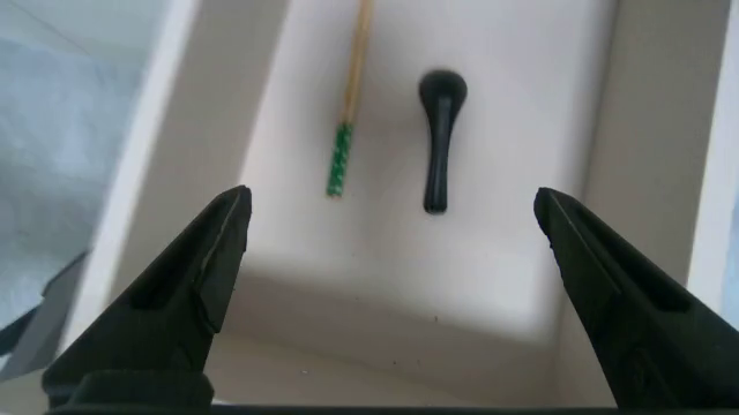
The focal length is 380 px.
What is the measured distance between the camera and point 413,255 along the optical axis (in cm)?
35.8

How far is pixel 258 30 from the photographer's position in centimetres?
34.5

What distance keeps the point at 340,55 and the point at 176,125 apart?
0.185 metres

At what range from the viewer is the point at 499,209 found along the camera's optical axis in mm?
358

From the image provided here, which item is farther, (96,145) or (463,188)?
(96,145)

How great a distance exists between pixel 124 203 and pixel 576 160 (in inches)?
14.72

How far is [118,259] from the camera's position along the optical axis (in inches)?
9.18

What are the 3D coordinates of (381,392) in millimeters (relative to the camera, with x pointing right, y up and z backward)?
(11, -145, -299)

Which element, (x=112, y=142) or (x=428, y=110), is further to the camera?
(x=112, y=142)

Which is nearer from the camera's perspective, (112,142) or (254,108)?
(254,108)

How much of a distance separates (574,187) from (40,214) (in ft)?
3.340

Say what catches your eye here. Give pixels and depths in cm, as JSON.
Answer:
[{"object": "chopsticks", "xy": [345, 115], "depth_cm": 37.7}]

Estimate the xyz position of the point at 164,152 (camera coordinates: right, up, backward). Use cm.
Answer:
(-13.9, 3.9, -25.5)

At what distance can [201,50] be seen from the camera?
0.885ft

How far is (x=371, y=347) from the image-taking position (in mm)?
343

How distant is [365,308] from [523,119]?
0.764 ft

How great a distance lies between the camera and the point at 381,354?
342 mm

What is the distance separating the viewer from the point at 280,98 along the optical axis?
15.12 inches
